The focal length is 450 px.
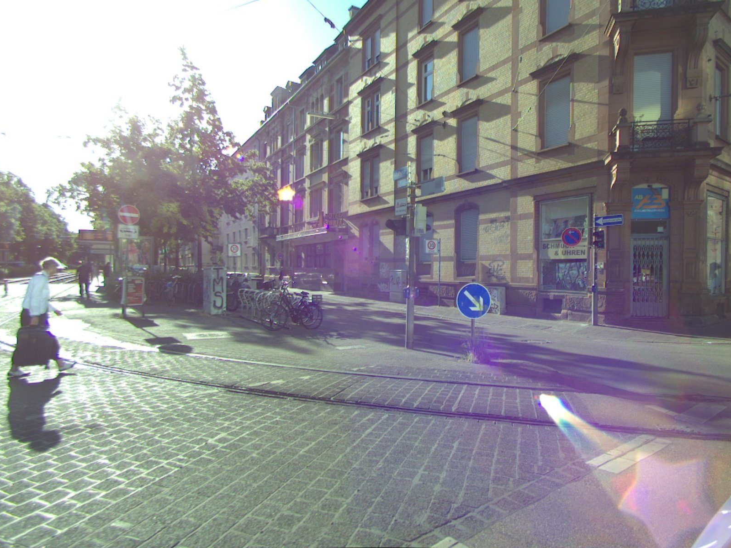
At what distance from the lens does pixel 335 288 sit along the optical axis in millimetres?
31410

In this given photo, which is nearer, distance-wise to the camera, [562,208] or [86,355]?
[86,355]

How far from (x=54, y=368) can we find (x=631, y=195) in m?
14.6

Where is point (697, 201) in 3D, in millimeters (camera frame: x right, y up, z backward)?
(9613, 2024, -12742)

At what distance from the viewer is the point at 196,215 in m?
28.4

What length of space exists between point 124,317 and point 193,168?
15.9 metres

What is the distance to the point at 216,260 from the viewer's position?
221ft

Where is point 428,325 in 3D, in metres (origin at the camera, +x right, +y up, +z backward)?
(2.06, -1.63, -14.70)

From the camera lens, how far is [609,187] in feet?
44.3

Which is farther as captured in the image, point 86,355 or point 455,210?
point 455,210

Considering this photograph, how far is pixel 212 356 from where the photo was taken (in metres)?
8.61

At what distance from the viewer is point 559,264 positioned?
1801 cm

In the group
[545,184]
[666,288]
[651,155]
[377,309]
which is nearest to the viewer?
[651,155]

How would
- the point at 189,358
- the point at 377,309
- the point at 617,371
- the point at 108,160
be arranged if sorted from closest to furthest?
the point at 189,358 < the point at 617,371 < the point at 377,309 < the point at 108,160

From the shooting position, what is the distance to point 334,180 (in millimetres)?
31360

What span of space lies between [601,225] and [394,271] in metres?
11.7

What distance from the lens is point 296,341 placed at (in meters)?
10.8

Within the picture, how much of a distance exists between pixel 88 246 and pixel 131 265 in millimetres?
11551

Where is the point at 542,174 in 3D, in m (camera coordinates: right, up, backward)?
(6.14, 3.32, -15.46)

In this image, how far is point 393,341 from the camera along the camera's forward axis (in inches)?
425

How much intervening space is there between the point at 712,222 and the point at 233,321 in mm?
15156

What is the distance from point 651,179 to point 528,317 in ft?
18.9

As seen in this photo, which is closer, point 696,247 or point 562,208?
point 696,247
